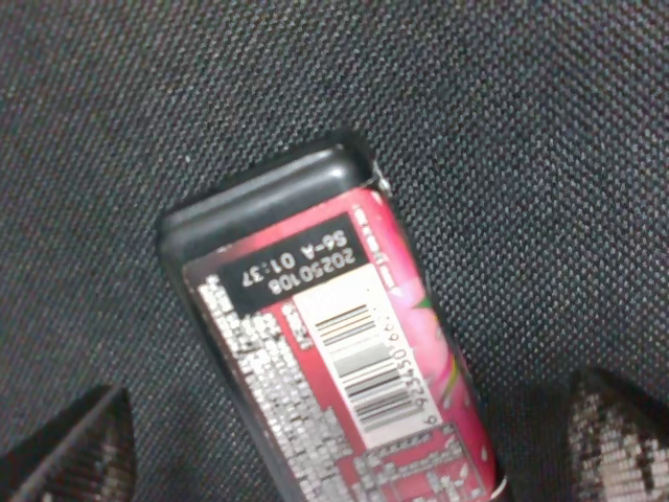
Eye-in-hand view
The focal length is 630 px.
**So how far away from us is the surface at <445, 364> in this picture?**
The depth is 11.1 cm.

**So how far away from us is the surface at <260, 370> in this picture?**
The depth is 11.2 cm.

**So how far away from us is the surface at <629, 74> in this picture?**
The depth is 12.8 cm.

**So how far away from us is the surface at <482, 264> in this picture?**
The depth is 14.5 cm.

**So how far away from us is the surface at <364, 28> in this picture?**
The depth is 13.3 cm.

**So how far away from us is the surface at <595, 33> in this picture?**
The depth is 12.6 cm.

